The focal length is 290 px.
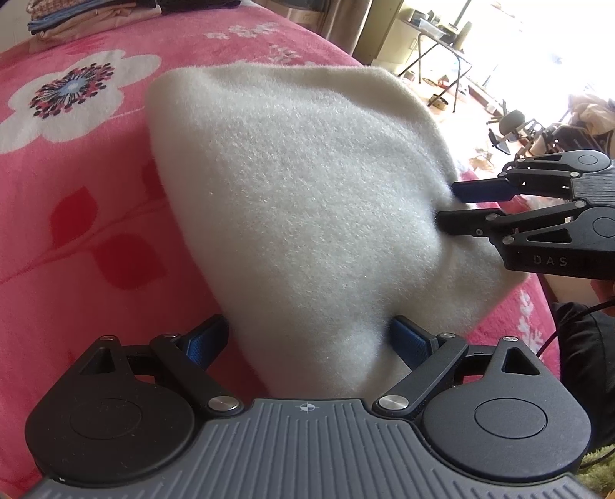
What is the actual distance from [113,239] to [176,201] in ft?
0.24

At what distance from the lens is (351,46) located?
4.474 feet

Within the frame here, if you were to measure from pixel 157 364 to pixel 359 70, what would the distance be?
27.5cm

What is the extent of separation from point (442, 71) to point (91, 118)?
2716 millimetres

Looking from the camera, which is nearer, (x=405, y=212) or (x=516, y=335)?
(x=405, y=212)

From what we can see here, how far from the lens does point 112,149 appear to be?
0.662ft

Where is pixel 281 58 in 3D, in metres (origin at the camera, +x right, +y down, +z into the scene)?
(-0.038, -0.280, 0.347)

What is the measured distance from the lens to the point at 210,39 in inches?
13.56

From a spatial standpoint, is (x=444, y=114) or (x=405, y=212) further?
(x=444, y=114)

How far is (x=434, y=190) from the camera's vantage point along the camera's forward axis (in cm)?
19.2

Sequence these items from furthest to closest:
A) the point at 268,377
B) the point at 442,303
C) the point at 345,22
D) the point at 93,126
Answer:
the point at 345,22, the point at 93,126, the point at 442,303, the point at 268,377

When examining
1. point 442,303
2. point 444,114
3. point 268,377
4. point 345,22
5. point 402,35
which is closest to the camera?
point 268,377

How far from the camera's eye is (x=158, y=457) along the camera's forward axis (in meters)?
0.04

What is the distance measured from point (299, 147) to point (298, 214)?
0.155 feet

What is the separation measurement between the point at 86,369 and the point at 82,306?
10.9 centimetres

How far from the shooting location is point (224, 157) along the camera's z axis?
0.14 meters

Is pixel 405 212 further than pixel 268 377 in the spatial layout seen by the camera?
Yes

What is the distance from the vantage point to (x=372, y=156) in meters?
0.17

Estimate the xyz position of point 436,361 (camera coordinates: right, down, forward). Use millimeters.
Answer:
(37, 31, 72)

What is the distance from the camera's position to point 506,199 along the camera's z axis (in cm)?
18.1

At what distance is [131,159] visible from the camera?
0.667 feet

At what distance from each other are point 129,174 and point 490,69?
320.6 cm

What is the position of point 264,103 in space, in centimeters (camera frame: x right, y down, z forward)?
(-3.0, -10.2, 17.6)
